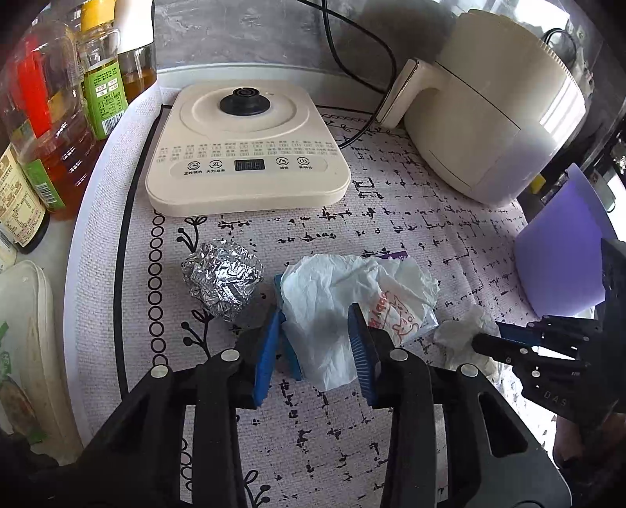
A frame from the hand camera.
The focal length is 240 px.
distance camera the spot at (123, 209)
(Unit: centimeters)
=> roughly 15.5 cm
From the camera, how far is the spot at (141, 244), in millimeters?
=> roughly 149 mm
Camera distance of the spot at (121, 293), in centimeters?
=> roughly 12.7 cm
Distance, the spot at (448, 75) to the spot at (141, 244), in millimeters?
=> roughly 373 mm
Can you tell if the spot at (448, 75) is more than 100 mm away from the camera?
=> yes
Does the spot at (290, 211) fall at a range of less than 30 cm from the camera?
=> yes
